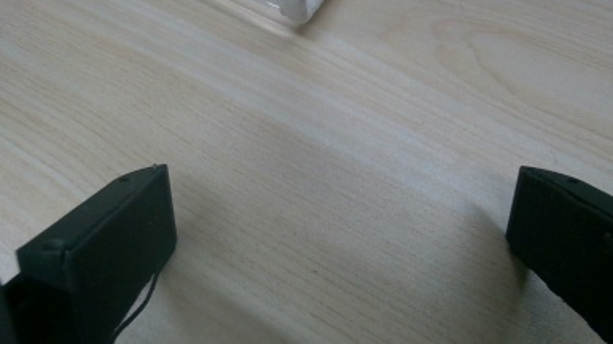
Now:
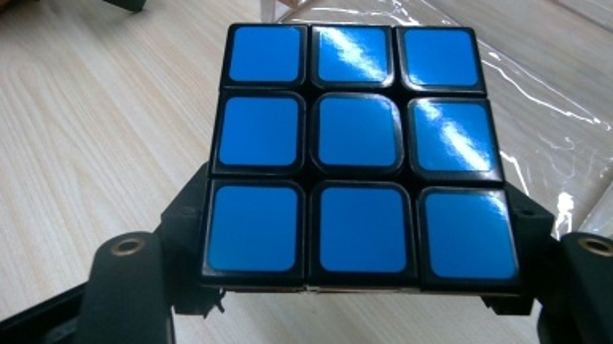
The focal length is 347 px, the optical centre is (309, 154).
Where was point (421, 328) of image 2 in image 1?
[105, 141]
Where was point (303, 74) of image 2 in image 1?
moved
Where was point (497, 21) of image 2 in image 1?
out of view
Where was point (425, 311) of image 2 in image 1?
[115, 119]
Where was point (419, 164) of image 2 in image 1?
moved
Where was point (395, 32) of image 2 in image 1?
moved
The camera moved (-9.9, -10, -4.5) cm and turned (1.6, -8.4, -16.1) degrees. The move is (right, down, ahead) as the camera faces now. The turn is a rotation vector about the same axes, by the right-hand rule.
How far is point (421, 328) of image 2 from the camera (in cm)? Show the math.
Match in image 1: (105, 141)
Lens distortion: small
Corrected for the turn = (105, 141) rotated by (-1.6, 8.4, 16.1) degrees = (177, 106)
Shift in x = 177 - 421 = -244 px
Pixels from centre = 177 - 309 = -132 px
Depth = (focal length × move right - pixels from centre × move ahead) / shift = (347 × (-9.9) - (-132) × (-4.5)) / (-244) = (-3435.3 - 594) / (-244) = -4029.3 / (-244) = 16.5 cm
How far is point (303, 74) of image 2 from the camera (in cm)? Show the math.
Match in image 1: it moved, so can't triangulate
Depth ≈ 7.3 cm
